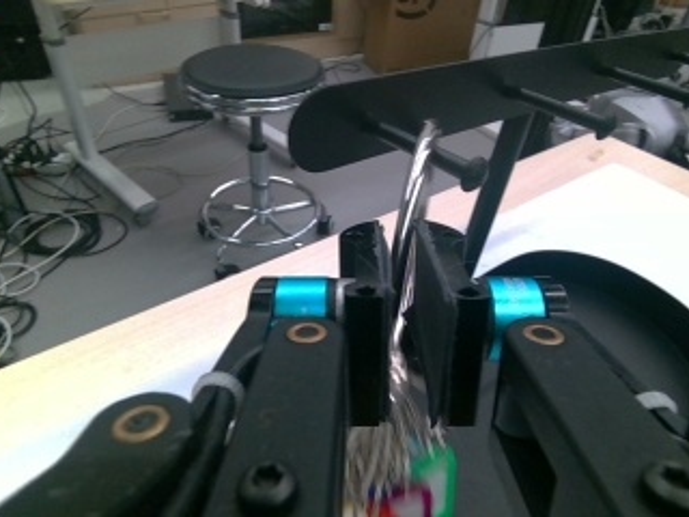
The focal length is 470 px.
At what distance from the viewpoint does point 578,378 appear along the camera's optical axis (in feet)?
0.201

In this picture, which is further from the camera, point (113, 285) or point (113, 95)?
point (113, 95)

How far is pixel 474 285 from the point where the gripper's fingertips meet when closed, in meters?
0.031

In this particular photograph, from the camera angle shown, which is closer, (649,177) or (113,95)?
(649,177)

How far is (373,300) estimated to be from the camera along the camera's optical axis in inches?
3.30

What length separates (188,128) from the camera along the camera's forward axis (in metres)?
1.873

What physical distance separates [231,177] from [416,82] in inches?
61.26

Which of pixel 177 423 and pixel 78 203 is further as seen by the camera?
pixel 78 203

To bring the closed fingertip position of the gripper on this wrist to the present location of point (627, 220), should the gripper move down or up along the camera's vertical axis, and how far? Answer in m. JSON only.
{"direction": "up", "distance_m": 0.044}

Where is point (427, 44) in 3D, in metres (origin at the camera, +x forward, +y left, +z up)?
(2.313, -0.415, 1.069)

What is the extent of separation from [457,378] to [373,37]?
103.17 inches

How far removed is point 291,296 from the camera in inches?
3.55

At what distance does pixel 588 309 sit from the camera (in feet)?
1.123

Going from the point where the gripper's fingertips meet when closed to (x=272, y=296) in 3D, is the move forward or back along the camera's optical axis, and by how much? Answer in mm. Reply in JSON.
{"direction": "back", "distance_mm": 23}

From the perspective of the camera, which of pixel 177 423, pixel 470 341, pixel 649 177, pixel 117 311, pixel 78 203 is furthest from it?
pixel 78 203

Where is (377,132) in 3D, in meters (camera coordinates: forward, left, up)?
(0.138, -0.010, 0.037)

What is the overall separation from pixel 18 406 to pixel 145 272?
41.45 inches

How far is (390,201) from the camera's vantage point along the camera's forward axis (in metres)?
1.595

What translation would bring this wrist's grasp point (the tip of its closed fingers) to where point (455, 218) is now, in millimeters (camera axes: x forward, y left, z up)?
(320, -91, 45)

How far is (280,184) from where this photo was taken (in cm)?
155.7

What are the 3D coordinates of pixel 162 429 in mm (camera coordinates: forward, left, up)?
(56, 22, -20)

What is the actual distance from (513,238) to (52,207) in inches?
58.43

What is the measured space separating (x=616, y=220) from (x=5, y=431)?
1.630ft

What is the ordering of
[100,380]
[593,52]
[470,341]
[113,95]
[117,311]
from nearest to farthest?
[470,341] < [593,52] < [100,380] < [117,311] < [113,95]

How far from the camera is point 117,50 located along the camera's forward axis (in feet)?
4.695

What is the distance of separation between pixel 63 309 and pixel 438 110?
1236 mm

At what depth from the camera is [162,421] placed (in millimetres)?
58
